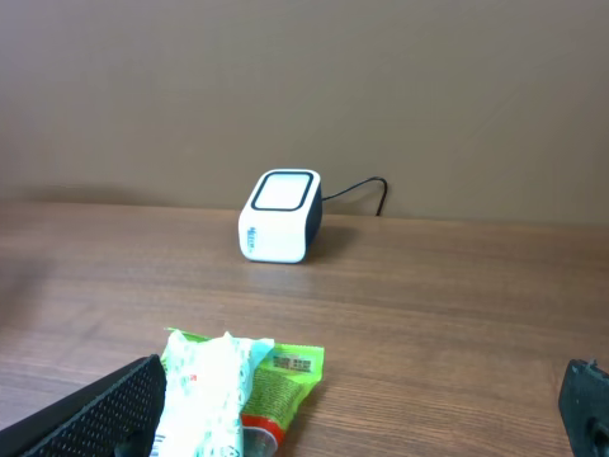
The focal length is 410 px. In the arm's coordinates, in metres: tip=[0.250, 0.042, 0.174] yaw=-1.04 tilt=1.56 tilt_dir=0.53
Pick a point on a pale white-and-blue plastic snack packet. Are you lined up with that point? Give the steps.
Pale white-and-blue plastic snack packet: at (209, 367)
Spot straight below the gripper: below the image
Gap right in the image ≈ -0.113 m
Gap up in the image ≈ 0.147 m
Image right, in the arm's axes = (cos(yaw), sin(yaw)) = (cos(-1.04), sin(-1.04)) = (0.506, -0.862)
Image up, in the arm's axes = (-sin(yaw), cos(yaw)) = (0.862, 0.506)
Move = gap right × image right + gap up × image up = -0.113 × (0.506, -0.862) + 0.147 × (0.862, 0.506) = (0.070, 0.172) m
New position = tip + move = (0.250, 0.042) + (0.070, 0.172) = (0.320, 0.214) m
Length of the move = √(0.070² + 0.172²) = 0.186 m
Lined up (within 0.02 m)? 0.186 ≥ 0.02, so no
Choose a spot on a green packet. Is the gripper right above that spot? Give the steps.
Green packet: at (288, 368)
Spot straight below the gripper: below the image
Gap right in the image ≈ -0.065 m
Gap up in the image ≈ 0.175 m
Image right, in the arm's axes = (cos(yaw), sin(yaw)) = (cos(-1.04), sin(-1.04)) = (0.506, -0.862)
Image up, in the arm's axes = (-sin(yaw), cos(yaw)) = (0.862, 0.506)
Move = gap right × image right + gap up × image up = -0.065 × (0.506, -0.862) + 0.175 × (0.862, 0.506) = (0.118, 0.145) m
New position = tip + move = (0.250, 0.042) + (0.118, 0.145) = (0.368, 0.187) m
Length of the move = √(0.118² + 0.145²) = 0.187 m
Lined up (within 0.02 m)? 0.187 ≥ 0.02, so no
